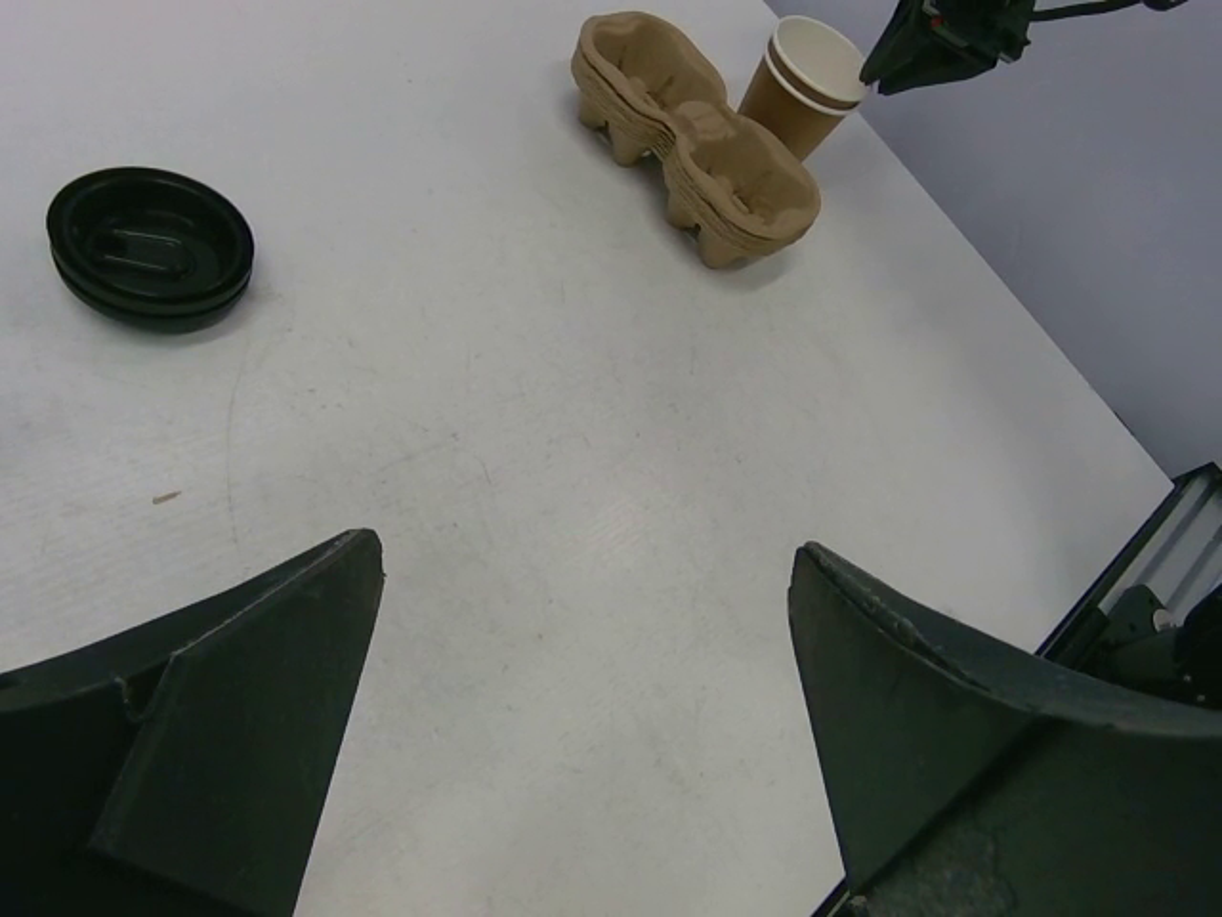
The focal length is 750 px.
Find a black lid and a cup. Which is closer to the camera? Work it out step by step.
Black lid: pixel (149, 247), depth ≈ 38.5 cm
Cup: pixel (804, 90), depth ≈ 54.3 cm
Compare the depths: 38.5 < 54.3
Closer to the camera: black lid
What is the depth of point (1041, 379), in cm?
66.6
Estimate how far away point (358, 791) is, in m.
0.331
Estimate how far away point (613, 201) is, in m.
0.558
